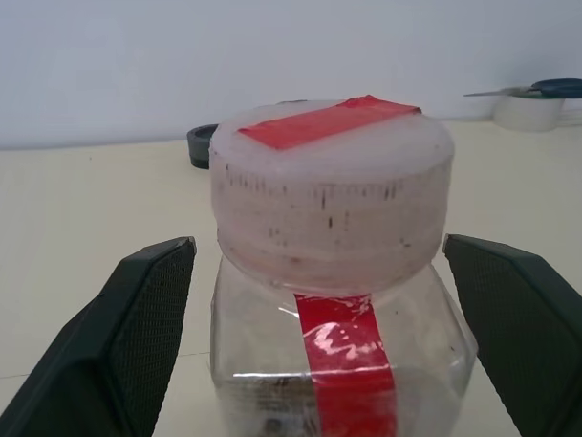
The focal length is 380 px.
(1) Tell me if the spot at pixel [490, 106] is beyond 30 centimetres from the camera.
(1) No
(2) Yes
Solution: 2
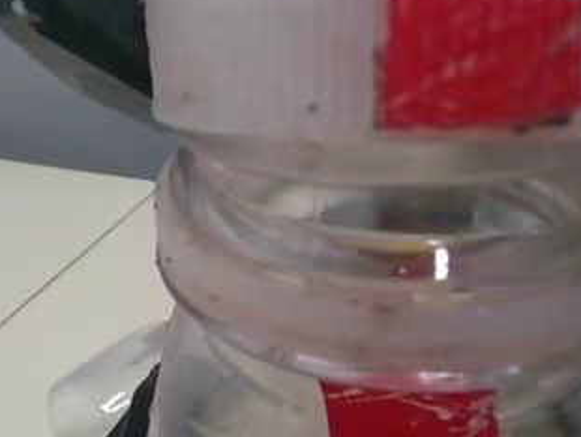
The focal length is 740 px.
(2) Tell me if the spot at pixel [59, 263] is beyond 100 centimetres from the camera.
(1) Yes
(2) No
Solution: 2
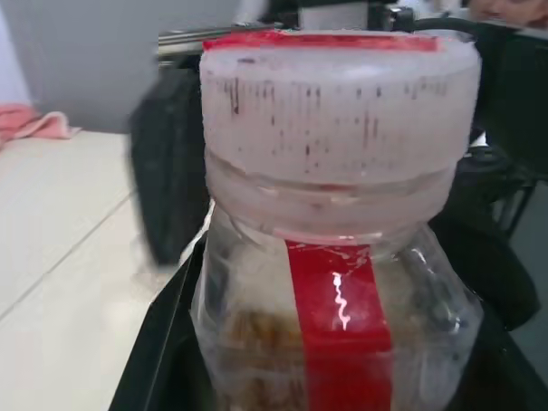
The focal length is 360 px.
(3) Tell me if the spot at pixel [33, 76] is beyond 120 centimetres from the camera.
(1) No
(2) Yes
Solution: 1
